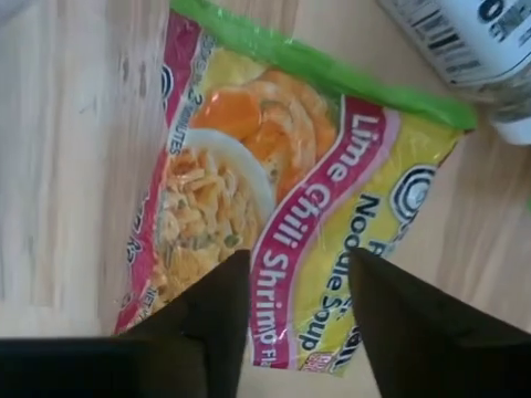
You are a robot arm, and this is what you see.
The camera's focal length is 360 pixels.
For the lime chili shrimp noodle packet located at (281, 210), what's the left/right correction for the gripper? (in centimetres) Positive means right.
-0.7
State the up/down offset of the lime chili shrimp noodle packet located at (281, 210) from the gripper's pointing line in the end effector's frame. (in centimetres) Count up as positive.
+0.6
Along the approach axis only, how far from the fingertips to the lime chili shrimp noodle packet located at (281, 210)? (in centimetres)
3.0
